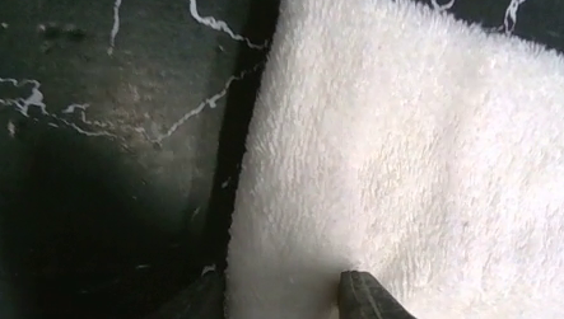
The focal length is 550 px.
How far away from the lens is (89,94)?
5.26 inches

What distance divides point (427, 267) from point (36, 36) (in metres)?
0.120

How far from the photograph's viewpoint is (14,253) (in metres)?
0.129

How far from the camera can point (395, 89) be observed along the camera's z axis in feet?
0.498

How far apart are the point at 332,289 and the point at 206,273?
0.036m

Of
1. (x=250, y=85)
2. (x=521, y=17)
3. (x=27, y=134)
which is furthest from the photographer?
(x=521, y=17)

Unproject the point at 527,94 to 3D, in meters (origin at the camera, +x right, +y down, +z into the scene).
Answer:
(0.077, -0.020, 0.171)

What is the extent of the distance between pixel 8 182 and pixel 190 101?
0.046 meters

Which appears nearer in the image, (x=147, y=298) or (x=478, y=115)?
(x=147, y=298)

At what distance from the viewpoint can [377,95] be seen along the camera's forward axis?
0.490 feet

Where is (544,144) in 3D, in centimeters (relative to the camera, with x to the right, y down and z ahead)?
(8.6, -0.5, 17.8)

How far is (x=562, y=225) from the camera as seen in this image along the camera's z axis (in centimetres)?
18.6

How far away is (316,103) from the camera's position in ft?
0.465

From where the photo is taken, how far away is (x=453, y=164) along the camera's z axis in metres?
0.163

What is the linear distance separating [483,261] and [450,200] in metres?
0.026

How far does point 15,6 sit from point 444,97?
0.361 feet

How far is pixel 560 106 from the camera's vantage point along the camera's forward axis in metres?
0.177

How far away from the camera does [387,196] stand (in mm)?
155

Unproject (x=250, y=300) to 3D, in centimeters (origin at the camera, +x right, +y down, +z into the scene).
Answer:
(-0.8, 3.6, 14.0)

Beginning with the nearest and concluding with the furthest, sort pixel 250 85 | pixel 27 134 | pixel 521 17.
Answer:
pixel 27 134 < pixel 250 85 < pixel 521 17

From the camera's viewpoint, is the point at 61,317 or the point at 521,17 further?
the point at 521,17

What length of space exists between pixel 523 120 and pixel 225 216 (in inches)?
3.87
